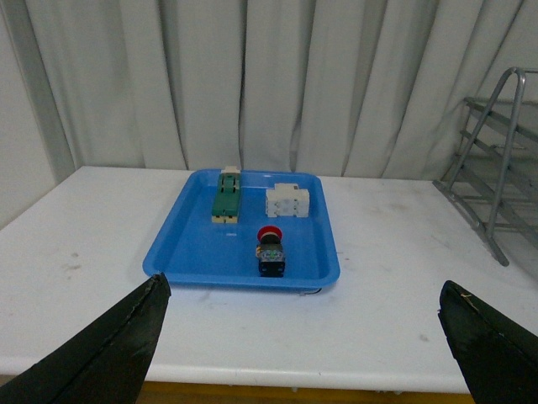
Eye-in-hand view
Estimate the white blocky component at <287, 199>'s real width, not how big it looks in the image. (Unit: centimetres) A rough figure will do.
Close to 8 cm.
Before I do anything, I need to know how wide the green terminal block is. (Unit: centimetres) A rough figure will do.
Approximately 4 cm.
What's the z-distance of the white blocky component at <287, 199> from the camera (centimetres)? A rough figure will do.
It's about 59 cm away.
